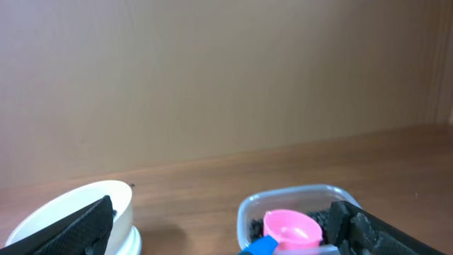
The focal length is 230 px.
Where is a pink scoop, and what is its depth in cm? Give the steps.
Position in the image: (291, 227)
Opposite edges: (263, 230), (321, 230)
Span in pixels = 321 - 263 = 58 px
True span ≈ 7.5 cm
Depth = focal length * true span / span in pixels = 230 * 7.5 / 58 = 29.7 cm
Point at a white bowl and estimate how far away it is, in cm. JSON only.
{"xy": [124, 241], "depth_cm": 35.2}
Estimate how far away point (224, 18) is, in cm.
52.5
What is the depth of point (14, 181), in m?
0.72
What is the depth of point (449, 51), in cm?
53.5
